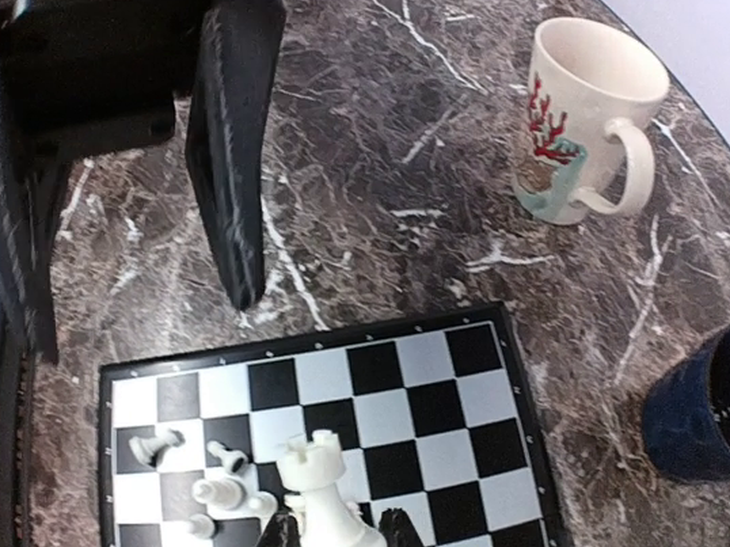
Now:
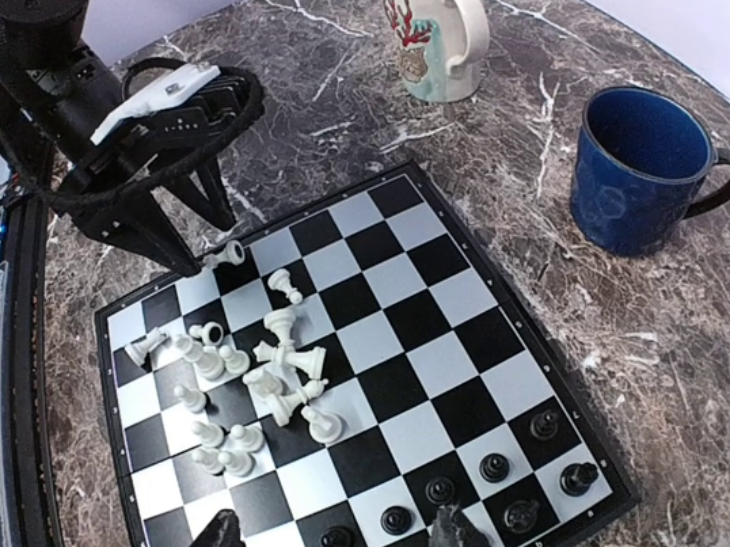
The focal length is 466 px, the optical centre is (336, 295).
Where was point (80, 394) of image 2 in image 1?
[70, 450]
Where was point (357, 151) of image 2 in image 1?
[441, 257]
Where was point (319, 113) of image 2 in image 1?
[407, 184]
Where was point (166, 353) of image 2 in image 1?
[177, 457]
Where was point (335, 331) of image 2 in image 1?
[370, 501]
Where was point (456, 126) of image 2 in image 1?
[555, 262]
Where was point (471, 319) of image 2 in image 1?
[510, 527]
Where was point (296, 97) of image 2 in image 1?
[384, 149]
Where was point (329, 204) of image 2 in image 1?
[397, 334]
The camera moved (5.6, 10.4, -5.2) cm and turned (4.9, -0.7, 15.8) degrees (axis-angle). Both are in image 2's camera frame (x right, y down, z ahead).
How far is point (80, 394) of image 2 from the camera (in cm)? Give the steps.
Match in image 1: (70, 450)
Lens distortion: too large to triangulate
Depth by eye: about 32.4 cm
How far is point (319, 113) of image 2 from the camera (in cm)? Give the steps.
Match in image 1: (407, 184)
Lens distortion: too large to triangulate
Depth by eye: about 42.3 cm
